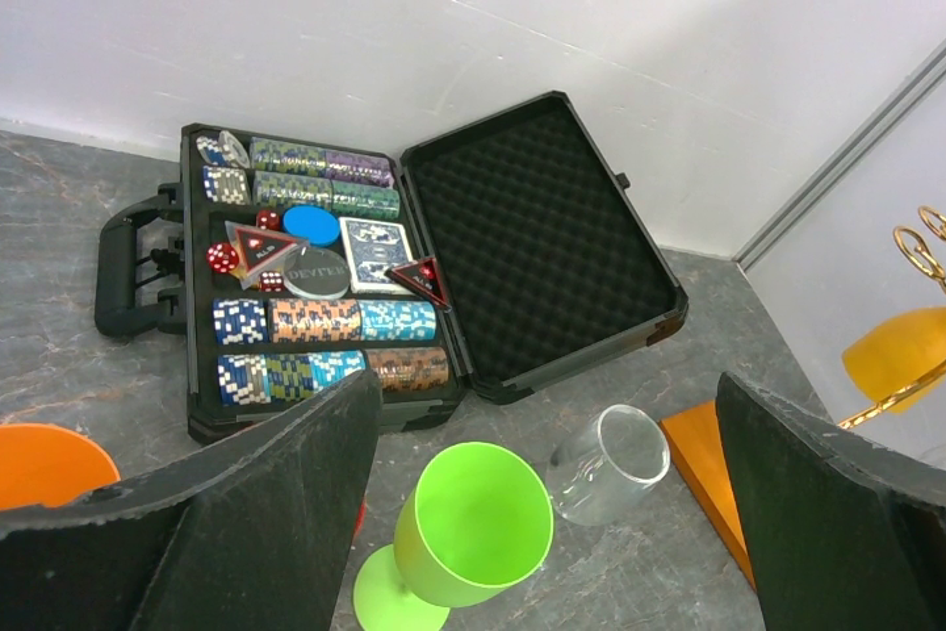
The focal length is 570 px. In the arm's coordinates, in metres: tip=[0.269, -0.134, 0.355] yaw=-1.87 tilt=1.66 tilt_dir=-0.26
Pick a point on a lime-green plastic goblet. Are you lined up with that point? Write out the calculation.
Lime-green plastic goblet: pixel (474, 526)
Going straight down, the gripper lands: below the image
Offset right in the image: about 0.063 m
Offset up in the image: about 0.076 m
Image right, in the arm's axes = (cos(yaw), sin(yaw)) = (cos(-1.87), sin(-1.87)) = (-0.295, -0.956)
Image up, in the arm's axes = (-sin(yaw), cos(yaw)) = (0.956, -0.295)
Move = offset right * image right + offset up * image up = 0.063 * (-0.295, -0.956) + 0.076 * (0.956, -0.295) = (0.054, -0.083) m
New position = tip + move = (0.269, -0.134) + (0.054, -0.083) = (0.323, -0.217) m
Length of the move = sqrt(0.054^2 + (-0.083)^2) = 0.099 m
Lined up (within 0.02 m)? 0.099 >= 0.02, so no
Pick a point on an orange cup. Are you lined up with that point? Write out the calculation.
Orange cup: pixel (53, 466)
Going straight down, the gripper lands: below the image
Offset right in the image: about -0.149 m
Offset up in the image: about 0.036 m
Image right, in the arm's axes = (cos(yaw), sin(yaw)) = (cos(-1.87), sin(-1.87)) = (-0.295, -0.956)
Image up, in the arm's axes = (-sin(yaw), cos(yaw)) = (0.956, -0.295)
Move = offset right * image right + offset up * image up = -0.149 * (-0.295, -0.956) + 0.036 * (0.956, -0.295) = (0.078, 0.132) m
New position = tip + move = (0.269, -0.134) + (0.078, 0.132) = (0.347, -0.002) m
Length of the move = sqrt(0.078^2 + 0.132^2) = 0.153 m
Lined up (within 0.02 m)? 0.153 >= 0.02, so no
